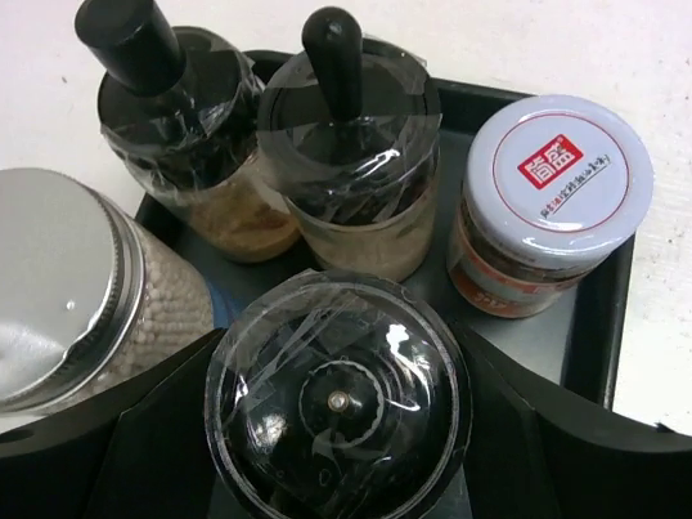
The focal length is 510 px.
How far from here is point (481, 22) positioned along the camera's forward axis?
11.98 inches

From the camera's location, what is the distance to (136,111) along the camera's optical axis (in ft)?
0.566

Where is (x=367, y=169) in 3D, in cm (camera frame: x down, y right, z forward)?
(-2.8, 0.7, 15.9)

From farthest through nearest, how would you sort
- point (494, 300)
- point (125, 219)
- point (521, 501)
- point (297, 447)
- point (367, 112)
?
point (494, 300), point (367, 112), point (125, 219), point (297, 447), point (521, 501)

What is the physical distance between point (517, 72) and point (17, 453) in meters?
0.298

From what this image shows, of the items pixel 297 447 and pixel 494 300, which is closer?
pixel 297 447

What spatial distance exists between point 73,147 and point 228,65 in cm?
17.6

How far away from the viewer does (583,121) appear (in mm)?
171

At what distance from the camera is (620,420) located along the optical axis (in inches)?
3.04

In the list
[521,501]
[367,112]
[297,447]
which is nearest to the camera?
[521,501]

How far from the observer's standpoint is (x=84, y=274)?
0.115 m

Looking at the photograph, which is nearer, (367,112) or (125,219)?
(125,219)

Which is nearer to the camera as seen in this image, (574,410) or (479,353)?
(574,410)

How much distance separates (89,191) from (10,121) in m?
0.253

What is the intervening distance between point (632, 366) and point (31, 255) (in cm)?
24.4

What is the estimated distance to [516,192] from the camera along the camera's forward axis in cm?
16.4

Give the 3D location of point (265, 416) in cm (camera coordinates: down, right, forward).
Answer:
(3.4, -1.7, 10.8)

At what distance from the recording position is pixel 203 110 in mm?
171

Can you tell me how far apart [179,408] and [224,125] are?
10.5cm

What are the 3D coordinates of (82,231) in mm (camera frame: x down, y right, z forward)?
(-7, -61, 119)

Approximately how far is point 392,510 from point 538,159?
0.121m

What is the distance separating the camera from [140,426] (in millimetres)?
86

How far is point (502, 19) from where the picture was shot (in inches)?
11.95
